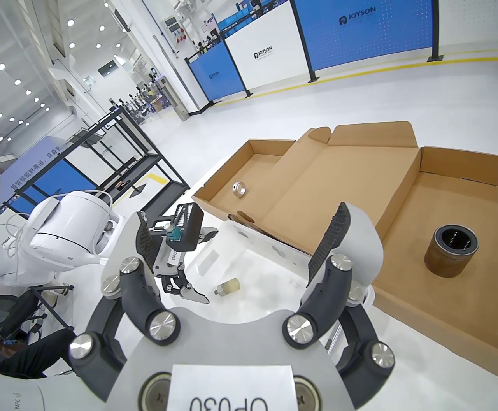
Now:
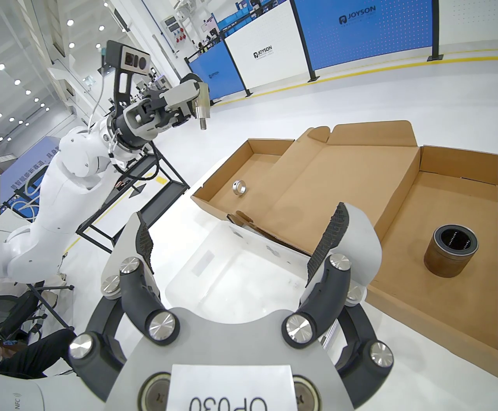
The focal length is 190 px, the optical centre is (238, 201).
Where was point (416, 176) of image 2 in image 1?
[416, 177]
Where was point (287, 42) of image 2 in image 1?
[287, 43]
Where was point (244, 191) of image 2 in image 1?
[244, 192]
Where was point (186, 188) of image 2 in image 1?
[186, 188]
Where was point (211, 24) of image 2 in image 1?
[211, 25]
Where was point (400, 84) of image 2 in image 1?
[400, 85]
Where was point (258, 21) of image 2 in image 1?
[258, 21]
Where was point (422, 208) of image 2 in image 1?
[423, 208]
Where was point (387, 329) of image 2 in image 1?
[389, 329]
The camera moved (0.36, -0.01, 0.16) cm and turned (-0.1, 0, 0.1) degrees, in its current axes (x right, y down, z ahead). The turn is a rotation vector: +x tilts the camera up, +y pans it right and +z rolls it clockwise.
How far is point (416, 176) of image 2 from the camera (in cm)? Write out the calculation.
In image 1: (416, 177)
Lens distortion: too large to triangulate
Depth: about 36.9 cm
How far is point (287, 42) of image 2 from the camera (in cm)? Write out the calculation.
In image 1: (287, 43)
Lens distortion: too large to triangulate
Depth: about 254.5 cm
